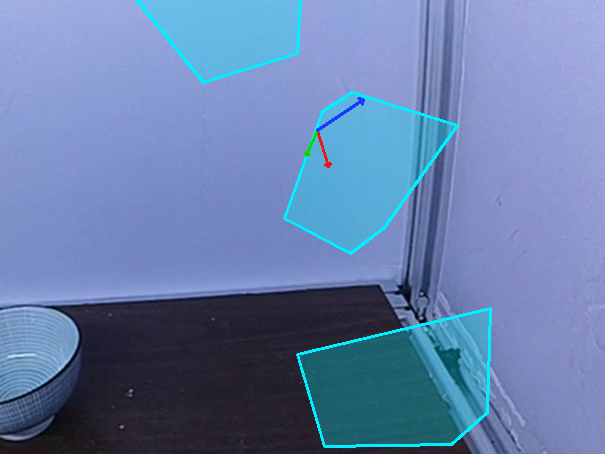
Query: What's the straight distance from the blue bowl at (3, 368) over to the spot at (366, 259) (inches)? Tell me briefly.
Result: Straight line: 13.6 inches.
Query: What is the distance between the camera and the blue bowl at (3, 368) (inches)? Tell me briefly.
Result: 12.8 inches or so.
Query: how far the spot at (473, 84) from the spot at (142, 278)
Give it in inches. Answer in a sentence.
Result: It comes to 13.5 inches.
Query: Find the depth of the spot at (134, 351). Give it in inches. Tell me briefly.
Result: Roughly 15.8 inches from the viewpoint.
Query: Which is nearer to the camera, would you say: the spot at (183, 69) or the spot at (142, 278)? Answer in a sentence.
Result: The spot at (183, 69) is in front.
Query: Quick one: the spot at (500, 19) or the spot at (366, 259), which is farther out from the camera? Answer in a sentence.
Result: My answer is the spot at (366, 259).
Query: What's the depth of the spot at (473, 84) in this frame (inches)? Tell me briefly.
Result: Somewhere near 16.0 inches.
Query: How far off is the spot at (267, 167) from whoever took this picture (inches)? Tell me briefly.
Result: Depth: 18.5 inches.
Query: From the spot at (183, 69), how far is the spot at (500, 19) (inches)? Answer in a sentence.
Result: They're about 10.0 inches apart.
